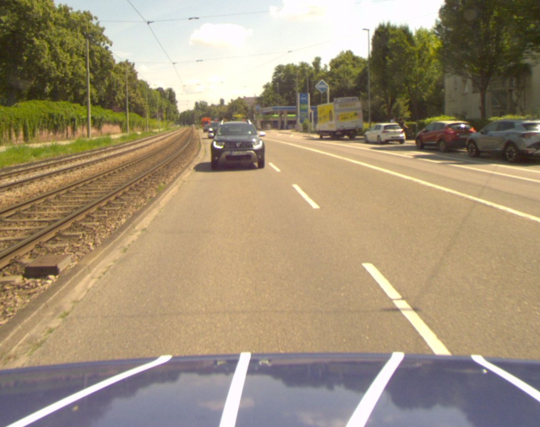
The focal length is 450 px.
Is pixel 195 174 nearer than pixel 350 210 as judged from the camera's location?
No

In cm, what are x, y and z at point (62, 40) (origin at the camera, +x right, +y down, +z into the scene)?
(-1771, -1452, 3538)

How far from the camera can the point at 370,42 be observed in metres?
40.7

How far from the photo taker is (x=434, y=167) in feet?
51.4

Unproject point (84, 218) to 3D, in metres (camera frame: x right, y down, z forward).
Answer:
(-3.24, 0.06, 7.82)

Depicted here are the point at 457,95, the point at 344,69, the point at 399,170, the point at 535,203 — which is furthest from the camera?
the point at 344,69

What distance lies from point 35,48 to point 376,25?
29.8 meters

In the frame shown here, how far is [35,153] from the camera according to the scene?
18818mm

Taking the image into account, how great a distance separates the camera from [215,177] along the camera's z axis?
45.8ft

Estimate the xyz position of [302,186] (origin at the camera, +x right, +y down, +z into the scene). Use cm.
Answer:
(77, -71, 1122)

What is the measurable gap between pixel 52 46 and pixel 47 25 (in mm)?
1882

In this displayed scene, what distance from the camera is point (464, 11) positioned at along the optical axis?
2491cm

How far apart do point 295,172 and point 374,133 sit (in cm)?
1908

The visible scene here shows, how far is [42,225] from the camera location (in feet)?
26.4

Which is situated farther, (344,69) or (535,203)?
(344,69)

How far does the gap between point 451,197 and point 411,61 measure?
28.7m

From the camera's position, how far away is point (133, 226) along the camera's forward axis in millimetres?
7216

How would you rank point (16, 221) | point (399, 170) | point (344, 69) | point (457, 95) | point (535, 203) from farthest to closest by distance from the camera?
point (344, 69) → point (457, 95) → point (399, 170) → point (535, 203) → point (16, 221)

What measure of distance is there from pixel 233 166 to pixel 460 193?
7.26m

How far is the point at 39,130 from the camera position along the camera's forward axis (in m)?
32.8

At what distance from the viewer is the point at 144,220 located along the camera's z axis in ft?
25.1

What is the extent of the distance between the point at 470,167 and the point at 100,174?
508 inches

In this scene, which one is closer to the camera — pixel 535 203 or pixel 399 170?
pixel 535 203
